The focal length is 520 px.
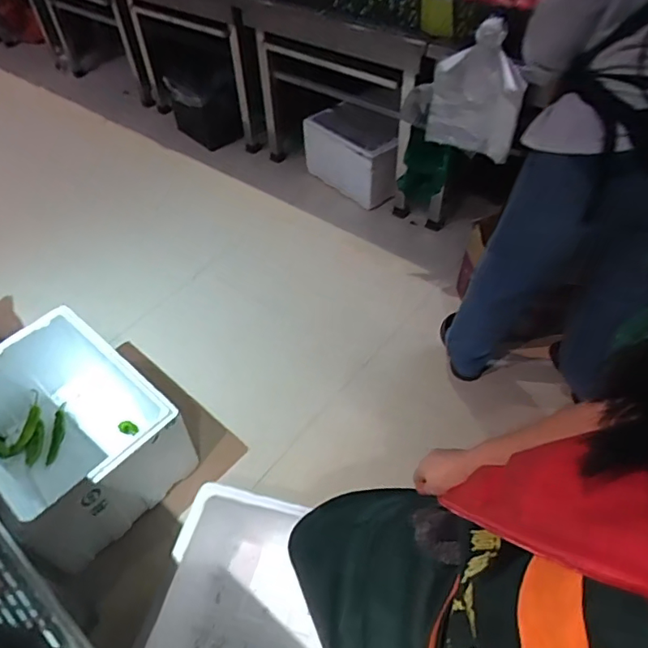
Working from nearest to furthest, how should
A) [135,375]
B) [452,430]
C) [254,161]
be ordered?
[135,375] → [452,430] → [254,161]

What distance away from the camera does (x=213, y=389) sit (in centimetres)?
172.2

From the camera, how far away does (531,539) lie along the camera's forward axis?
30.3 centimetres

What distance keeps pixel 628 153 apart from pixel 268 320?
4.017ft

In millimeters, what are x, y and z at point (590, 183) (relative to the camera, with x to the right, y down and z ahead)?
(510, -269, 1017)

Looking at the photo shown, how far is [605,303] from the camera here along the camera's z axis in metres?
1.42

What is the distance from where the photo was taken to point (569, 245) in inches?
46.96

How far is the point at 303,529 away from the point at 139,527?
0.81m

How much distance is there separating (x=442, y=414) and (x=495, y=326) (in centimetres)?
31.3

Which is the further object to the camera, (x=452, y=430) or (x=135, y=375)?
(x=452, y=430)

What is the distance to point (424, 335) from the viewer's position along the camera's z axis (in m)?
1.79

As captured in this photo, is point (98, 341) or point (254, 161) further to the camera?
point (254, 161)

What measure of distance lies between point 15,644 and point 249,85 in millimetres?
2190

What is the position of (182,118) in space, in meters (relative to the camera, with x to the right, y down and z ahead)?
(-0.707, -1.024, 2.546)

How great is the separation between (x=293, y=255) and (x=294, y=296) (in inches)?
6.89

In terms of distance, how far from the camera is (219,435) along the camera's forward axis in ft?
5.11

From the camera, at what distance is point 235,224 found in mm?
2048

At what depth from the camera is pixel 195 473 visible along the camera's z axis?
1474mm

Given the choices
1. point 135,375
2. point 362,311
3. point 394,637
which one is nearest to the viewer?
point 394,637

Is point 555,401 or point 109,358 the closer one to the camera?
point 109,358

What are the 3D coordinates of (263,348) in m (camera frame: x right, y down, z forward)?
(-0.217, 0.086, 1.826)

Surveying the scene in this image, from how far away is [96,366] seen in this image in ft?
5.36

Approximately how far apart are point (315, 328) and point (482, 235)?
650 millimetres
